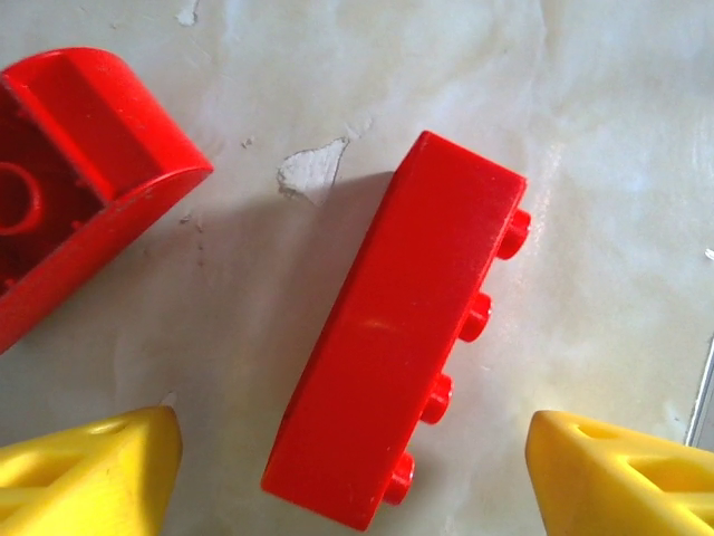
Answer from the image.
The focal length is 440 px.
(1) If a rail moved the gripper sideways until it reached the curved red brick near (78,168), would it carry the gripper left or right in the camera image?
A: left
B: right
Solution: A
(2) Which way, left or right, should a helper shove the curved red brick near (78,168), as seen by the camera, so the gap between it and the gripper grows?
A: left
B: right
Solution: A
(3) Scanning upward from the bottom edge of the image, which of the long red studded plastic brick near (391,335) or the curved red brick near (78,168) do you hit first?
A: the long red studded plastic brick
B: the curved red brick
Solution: A
